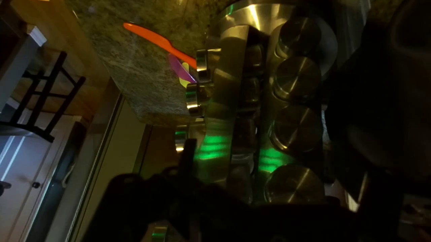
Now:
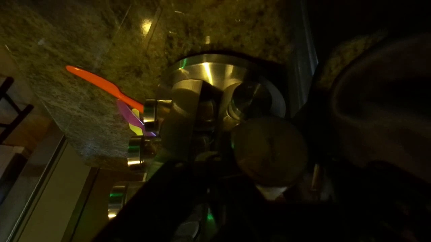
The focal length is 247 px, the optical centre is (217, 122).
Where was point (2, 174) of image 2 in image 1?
[67, 140]
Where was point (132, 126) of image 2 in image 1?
[182, 80]
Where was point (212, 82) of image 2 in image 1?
[259, 26]
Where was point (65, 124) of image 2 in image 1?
[123, 83]
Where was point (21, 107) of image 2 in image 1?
[75, 79]
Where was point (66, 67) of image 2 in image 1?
[123, 24]
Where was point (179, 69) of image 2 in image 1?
[225, 16]
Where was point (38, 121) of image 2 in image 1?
[91, 92]
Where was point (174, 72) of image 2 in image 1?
[221, 21]
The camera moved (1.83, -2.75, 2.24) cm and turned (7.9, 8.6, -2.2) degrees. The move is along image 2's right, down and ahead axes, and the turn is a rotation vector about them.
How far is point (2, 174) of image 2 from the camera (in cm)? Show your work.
In image 1: (67, 140)
Lens distortion: small
With the camera's turn undone = (67, 140) rotated by (-7.9, -8.6, 2.2) degrees = (5, 172)
Parallax in x = 5 - 2 = 3 px, too small to triangulate
Estimated depth ≈ 271.0 cm
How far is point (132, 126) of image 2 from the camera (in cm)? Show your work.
In image 1: (182, 80)
Lens distortion: small
With the camera's turn undone = (182, 80) rotated by (-7.9, -8.6, 2.2) degrees = (145, 112)
Parallax in y = 112 - 126 = -14 px
Pixels from centre = 112 - 122 = -10 px
Depth = (focal length × move down - pixels from centre × move ahead) / parallax = (247 × (-2.75) - (-10) × 2.24) / (-14) = (-679.25 - (-22.4)) / (-14) = -656.85 / (-14) = 46.9 cm
